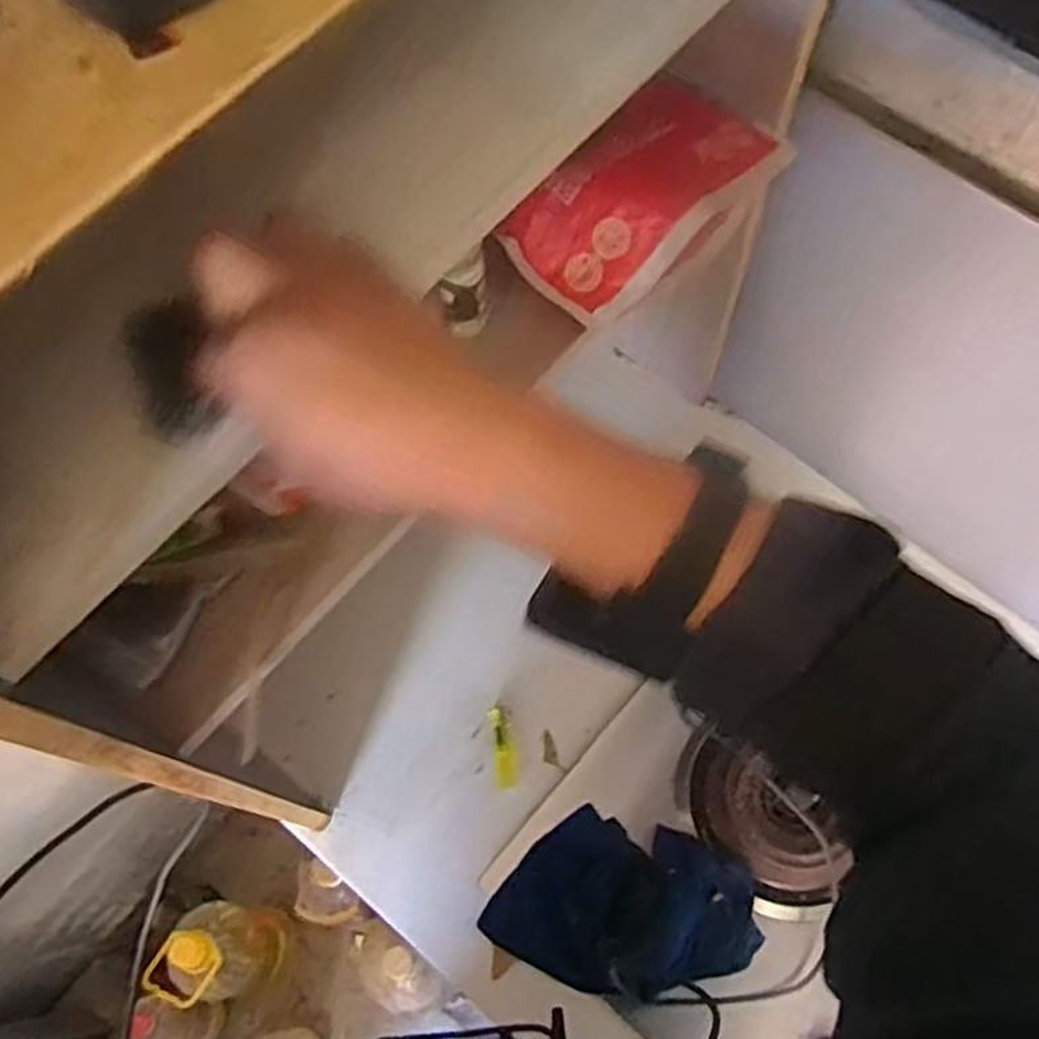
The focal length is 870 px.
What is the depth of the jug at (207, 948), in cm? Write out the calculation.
Endpoints: (148, 963), (293, 938)
True span ~ 24.0 cm
Apparent span = sqrt((293 - 148)**2 + (963 - 938)**2) = 147 px
Depth = focal length * true span / apparent span = 870 * 24.0 / 147 = 142.0 cm
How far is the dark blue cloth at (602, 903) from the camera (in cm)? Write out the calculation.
Endpoints: (524, 856), (746, 968)
True span ~ 22.0 cm
Apparent span = sqrt((746 - 524)**2 + (968 - 856)**2) = 249 px
Depth = focal length * true span / apparent span = 870 * 22.0 / 249 = 76.9 cm
